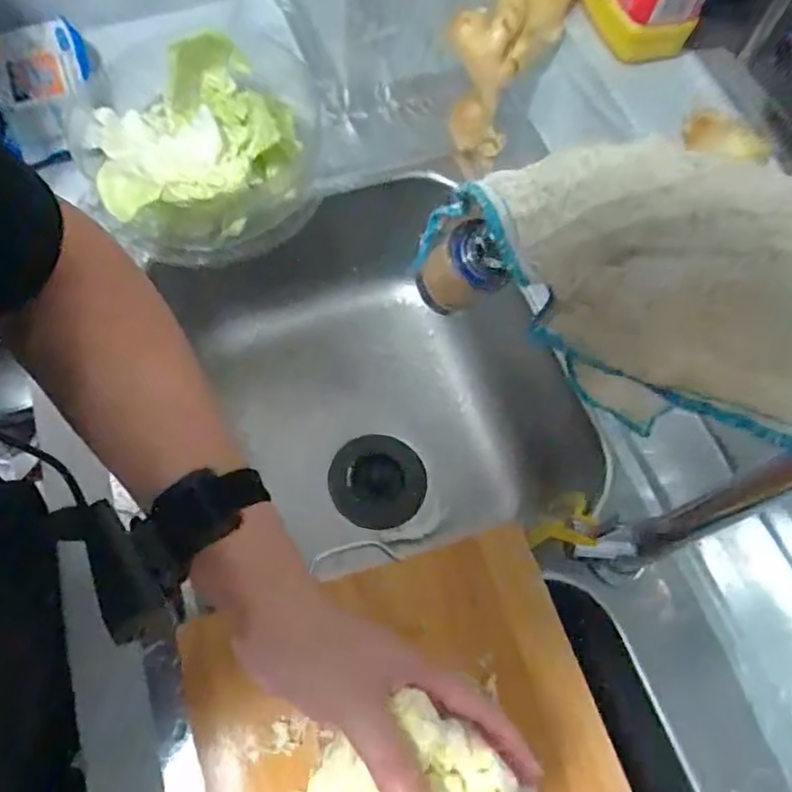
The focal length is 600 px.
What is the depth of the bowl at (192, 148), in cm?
61.4
